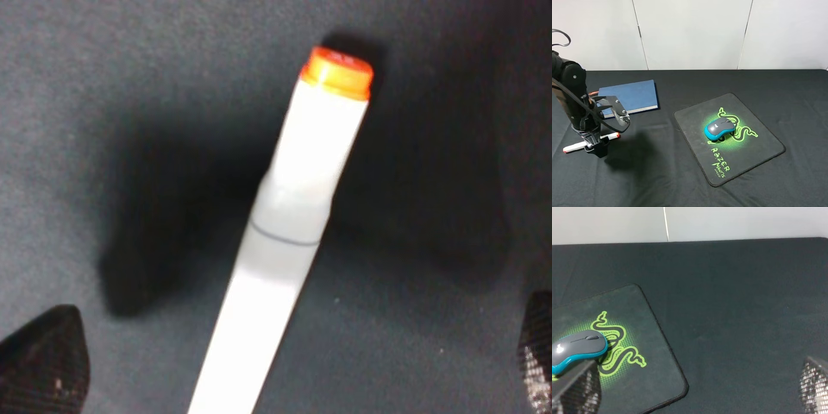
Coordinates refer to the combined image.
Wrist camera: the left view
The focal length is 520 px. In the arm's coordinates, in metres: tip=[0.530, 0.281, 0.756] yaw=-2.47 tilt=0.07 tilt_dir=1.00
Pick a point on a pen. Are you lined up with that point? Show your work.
Pen: at (285, 242)
Where the gripper would land: (295, 315)
Gap right in the picture: about -0.001 m
Gap up in the picture: about 0.030 m
Picture right, in the arm's axes = (cos(yaw), sin(yaw)) = (cos(-2.47), sin(-2.47)) = (-0.783, -0.622)
Picture up, in the arm's axes = (-sin(yaw), cos(yaw)) = (0.622, -0.783)
Move = gap right * picture right + gap up * picture up = -0.001 * (-0.783, -0.622) + 0.030 * (0.622, -0.783) = (0.019, -0.023) m
New position = tip + move = (0.530, 0.281) + (0.019, -0.023) = (0.549, 0.258) m
Length of the move = sqrt(0.019^2 + (-0.023)^2) = 0.030 m
Lined up (within 0.02 m)? 0.030 >= 0.02, so no
